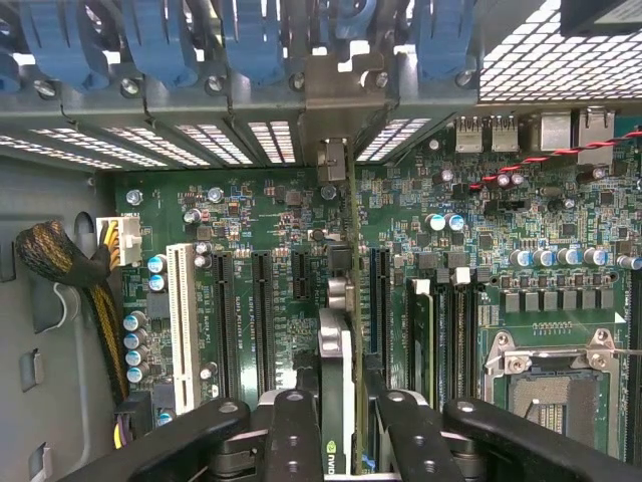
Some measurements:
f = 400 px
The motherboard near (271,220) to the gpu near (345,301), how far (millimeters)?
73 mm.
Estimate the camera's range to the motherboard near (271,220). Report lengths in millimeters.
206 mm.
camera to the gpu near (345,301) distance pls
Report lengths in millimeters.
152 mm.
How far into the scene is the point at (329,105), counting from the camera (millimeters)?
96 mm.
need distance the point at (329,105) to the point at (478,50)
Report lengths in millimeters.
40 mm.
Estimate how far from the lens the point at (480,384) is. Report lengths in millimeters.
214 mm.
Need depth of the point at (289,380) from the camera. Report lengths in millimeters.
210 mm.
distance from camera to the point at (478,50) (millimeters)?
98 mm.
